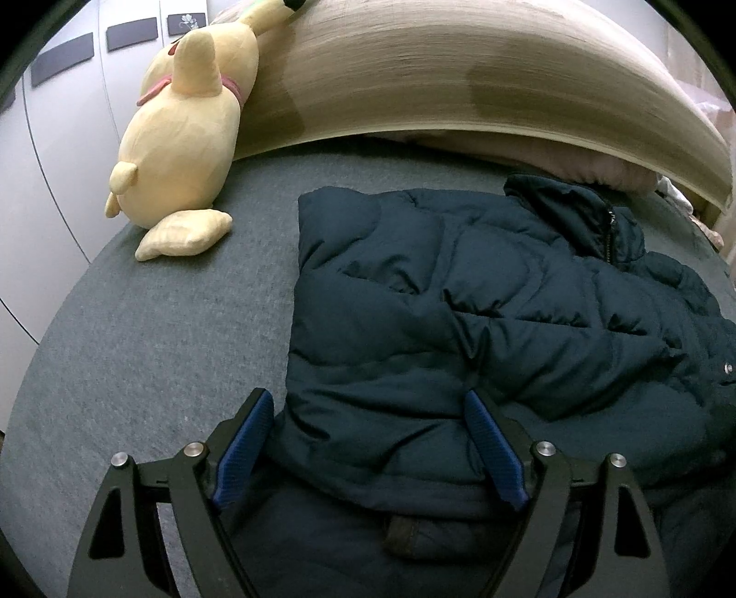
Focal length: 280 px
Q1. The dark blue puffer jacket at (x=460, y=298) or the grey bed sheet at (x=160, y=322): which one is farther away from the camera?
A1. The grey bed sheet.

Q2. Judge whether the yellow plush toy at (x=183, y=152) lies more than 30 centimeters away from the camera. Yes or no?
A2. No.

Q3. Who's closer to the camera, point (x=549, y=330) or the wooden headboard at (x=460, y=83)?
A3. Point (x=549, y=330).

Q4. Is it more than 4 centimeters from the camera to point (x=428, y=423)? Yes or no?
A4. Yes.

